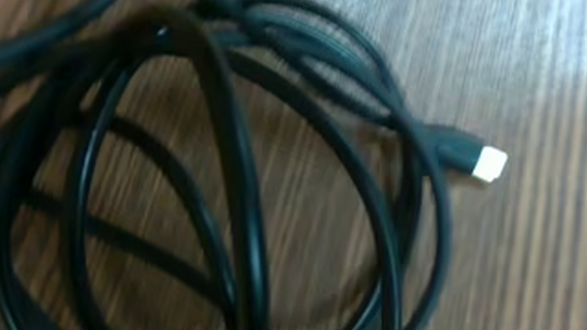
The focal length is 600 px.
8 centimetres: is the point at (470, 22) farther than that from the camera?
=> Yes
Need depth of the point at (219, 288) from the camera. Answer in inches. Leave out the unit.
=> 5.2
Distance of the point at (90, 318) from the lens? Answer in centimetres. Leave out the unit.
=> 12.4
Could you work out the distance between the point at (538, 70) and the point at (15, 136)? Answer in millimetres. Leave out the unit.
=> 142
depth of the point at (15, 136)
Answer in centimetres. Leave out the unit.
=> 12.8
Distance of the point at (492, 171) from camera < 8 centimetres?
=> No
